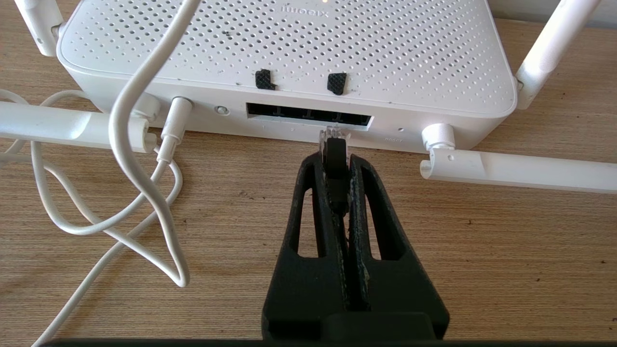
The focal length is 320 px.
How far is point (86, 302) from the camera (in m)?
0.119
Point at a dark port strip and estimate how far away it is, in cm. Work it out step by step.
Pixel: (308, 115)
Opposite edges: (247, 109), (369, 120)
Span in pixels = sqrt((369 - 247)**2 + (120 - 109)**2) = 122 px
Real span ~ 5.6 cm
Distance = focal length * real span / span in pixels = 320 * 5.6 / 122 = 14.7 cm
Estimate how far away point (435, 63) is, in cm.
14.1
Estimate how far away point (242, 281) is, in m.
0.127
